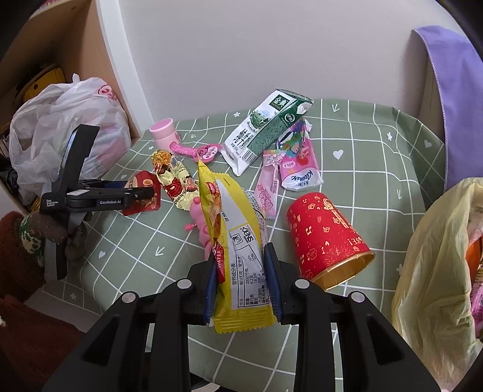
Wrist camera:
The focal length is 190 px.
The range offset of the red paper cup located at column 326, row 239 beyond the yellow wafer wrapper located at column 235, row 239 is 3.4 centimeters.
Pixel column 149, row 144 is at a depth of 39.2 centimeters.
The depth of pixel column 383, row 94 is 21.0 centimeters.
As for pixel column 176, row 196 and pixel column 209, row 314, the farther away is pixel column 176, row 196.
Pixel column 151, row 204 lies at roughly 25.5 centimeters from the camera.
The depth of pixel column 106, row 261 is 20.6 centimeters.
